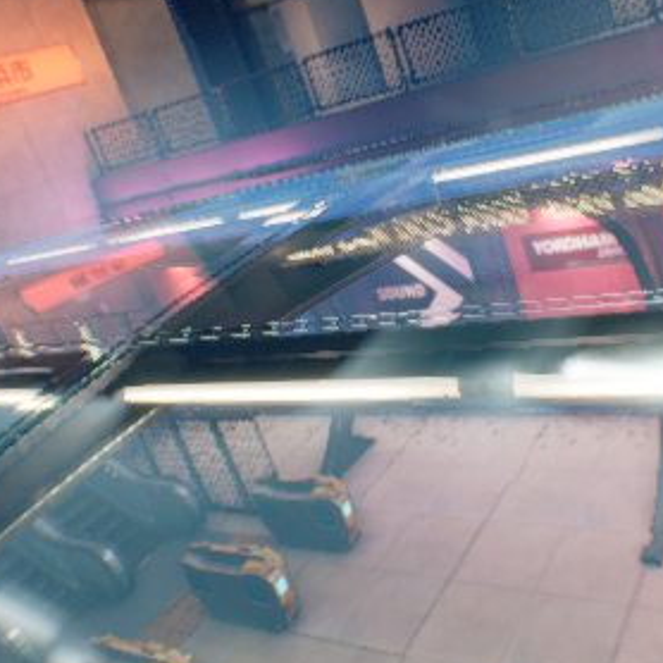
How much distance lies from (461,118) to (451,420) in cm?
683

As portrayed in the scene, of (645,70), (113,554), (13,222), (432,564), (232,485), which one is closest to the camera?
(645,70)

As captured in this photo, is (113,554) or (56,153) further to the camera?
(56,153)

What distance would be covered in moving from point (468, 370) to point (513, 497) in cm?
1134

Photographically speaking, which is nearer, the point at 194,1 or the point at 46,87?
the point at 46,87

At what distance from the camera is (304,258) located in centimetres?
557

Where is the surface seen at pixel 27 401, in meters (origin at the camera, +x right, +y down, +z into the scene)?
(-1.94, 0.43, 5.30)

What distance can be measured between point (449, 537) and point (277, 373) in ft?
34.3

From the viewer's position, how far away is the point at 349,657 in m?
11.9

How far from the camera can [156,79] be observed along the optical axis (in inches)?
1049

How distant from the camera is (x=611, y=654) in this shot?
9.99 meters

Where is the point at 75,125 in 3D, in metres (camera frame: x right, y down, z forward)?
(-6.68, -5.57, 20.94)

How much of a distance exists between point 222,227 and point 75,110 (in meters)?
14.0

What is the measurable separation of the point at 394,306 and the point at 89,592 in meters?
8.35

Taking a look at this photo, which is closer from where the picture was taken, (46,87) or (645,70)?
(645,70)

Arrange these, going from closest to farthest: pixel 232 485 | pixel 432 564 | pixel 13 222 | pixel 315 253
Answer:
pixel 315 253 < pixel 432 564 < pixel 232 485 < pixel 13 222

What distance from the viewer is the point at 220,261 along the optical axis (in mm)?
14458

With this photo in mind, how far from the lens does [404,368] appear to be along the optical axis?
3387mm

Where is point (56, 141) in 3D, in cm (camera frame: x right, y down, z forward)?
(-701, -500, 2052)

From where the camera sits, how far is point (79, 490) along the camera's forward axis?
18352 mm

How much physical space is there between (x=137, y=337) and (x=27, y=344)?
15.0 meters

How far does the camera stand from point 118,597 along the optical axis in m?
15.5

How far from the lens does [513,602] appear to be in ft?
37.8
